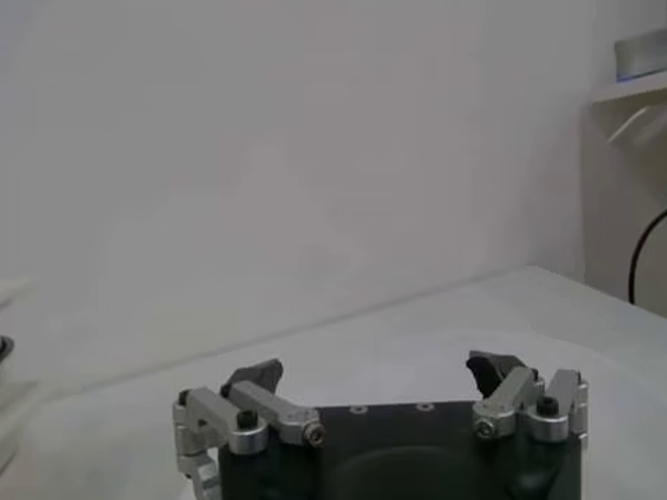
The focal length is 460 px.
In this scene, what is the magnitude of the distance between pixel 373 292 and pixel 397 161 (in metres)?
0.18

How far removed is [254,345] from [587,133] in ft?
1.75

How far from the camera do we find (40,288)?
592 mm

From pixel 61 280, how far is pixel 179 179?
0.658 feet

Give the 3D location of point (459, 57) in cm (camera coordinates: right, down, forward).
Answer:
(15.8, -24.1, 56.9)

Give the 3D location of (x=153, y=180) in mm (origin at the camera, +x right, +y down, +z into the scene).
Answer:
(-223, -86, 576)

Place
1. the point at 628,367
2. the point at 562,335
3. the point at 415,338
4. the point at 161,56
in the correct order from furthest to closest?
the point at 161,56 → the point at 415,338 → the point at 562,335 → the point at 628,367

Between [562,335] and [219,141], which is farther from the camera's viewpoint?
[219,141]

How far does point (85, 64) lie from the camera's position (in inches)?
21.37

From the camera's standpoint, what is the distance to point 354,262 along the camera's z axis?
24.30 inches

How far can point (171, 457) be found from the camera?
1.300 feet

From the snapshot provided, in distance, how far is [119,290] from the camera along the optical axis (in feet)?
1.97

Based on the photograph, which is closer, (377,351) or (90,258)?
(377,351)

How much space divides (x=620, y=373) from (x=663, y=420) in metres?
0.05

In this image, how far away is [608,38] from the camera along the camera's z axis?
579mm

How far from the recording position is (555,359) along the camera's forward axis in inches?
13.51

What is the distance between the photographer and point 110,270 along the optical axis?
59.4 cm

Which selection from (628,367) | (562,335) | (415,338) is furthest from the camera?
(415,338)

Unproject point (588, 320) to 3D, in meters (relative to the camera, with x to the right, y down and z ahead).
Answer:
(0.251, 0.070, 0.436)

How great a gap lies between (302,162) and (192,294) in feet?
0.74

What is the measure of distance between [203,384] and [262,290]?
142 mm

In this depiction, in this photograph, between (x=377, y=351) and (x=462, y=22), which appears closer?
(x=377, y=351)

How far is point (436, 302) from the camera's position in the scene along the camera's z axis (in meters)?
0.60
